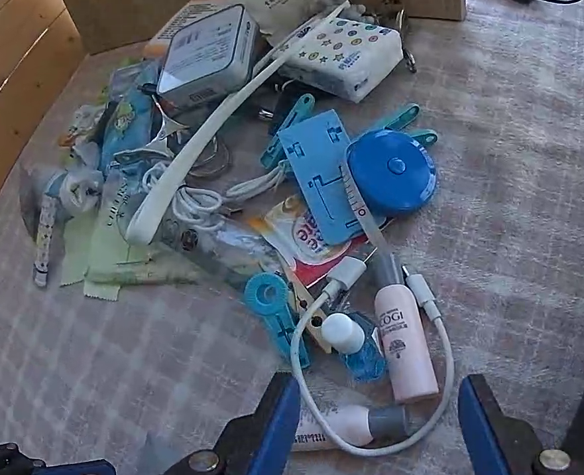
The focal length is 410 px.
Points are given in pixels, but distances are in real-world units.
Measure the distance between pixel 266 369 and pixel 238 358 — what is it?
0.019m

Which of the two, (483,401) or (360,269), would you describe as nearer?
(483,401)

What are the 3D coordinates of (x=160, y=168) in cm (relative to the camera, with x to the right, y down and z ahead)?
(-9.7, -5.0, 28.5)

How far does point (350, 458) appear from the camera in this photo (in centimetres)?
17.3

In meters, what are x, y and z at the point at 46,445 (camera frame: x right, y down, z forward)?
(-0.212, 0.157, 0.258)

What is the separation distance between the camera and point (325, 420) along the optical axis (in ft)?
0.556

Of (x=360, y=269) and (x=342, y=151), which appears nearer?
(x=360, y=269)

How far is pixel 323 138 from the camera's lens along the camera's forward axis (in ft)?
0.752

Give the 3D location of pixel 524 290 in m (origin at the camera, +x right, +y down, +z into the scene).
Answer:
(0.112, 0.024, 0.174)

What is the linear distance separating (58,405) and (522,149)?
0.375 meters

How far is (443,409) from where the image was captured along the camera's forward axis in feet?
0.544

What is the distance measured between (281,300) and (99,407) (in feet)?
0.556

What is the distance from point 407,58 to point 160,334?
25.0 centimetres

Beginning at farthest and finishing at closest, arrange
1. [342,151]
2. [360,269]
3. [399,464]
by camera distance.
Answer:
1. [342,151]
2. [360,269]
3. [399,464]

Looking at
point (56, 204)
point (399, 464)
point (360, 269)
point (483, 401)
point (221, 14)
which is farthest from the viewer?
point (56, 204)

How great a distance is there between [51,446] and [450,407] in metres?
0.299

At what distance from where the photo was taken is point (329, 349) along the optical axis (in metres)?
0.191

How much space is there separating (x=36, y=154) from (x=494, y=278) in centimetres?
55.3

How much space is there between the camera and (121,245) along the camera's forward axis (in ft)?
0.976

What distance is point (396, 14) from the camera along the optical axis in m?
0.280

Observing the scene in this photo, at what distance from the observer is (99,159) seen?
34.6 centimetres

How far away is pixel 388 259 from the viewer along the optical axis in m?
0.198
